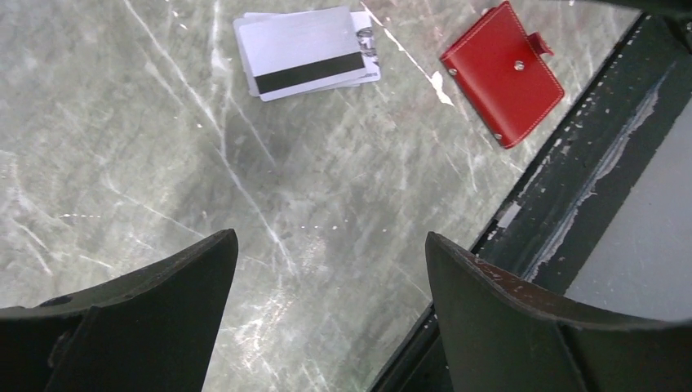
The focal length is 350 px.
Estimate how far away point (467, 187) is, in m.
0.324
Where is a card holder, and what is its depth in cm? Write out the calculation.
Location: (498, 69)
Endpoints: (471, 28), (543, 119)
Size in pixels = √((543 - 471)² + (119 - 28)²) = 116 px
Real size ≈ 10.6 cm
Depth = focal length · real size / size in pixels = 350 · 10.6 / 116 = 32.0 cm
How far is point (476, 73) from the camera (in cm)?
30.0
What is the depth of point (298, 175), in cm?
27.3
